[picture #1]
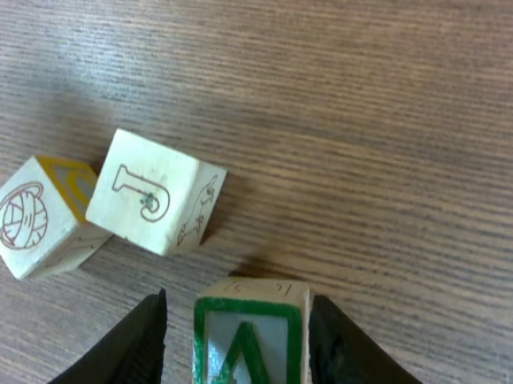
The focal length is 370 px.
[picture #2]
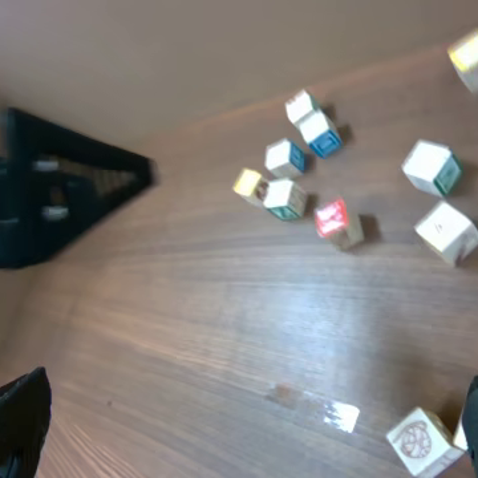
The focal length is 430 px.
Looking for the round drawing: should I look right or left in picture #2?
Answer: Right
